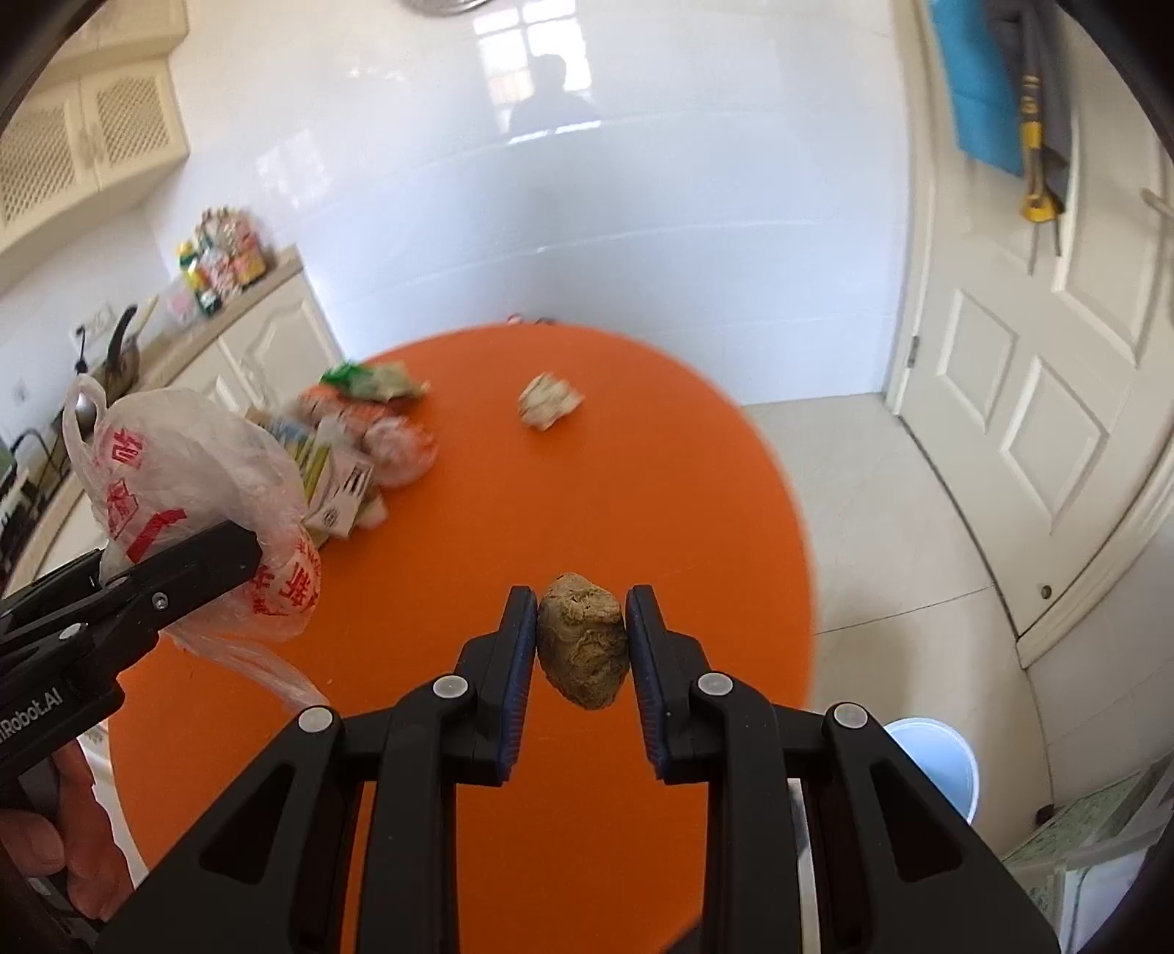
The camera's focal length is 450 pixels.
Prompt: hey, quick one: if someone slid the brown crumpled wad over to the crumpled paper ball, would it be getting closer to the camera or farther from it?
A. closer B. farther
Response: B

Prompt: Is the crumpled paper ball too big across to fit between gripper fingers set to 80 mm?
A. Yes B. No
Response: B

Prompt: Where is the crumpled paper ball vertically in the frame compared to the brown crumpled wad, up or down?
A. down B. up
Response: B

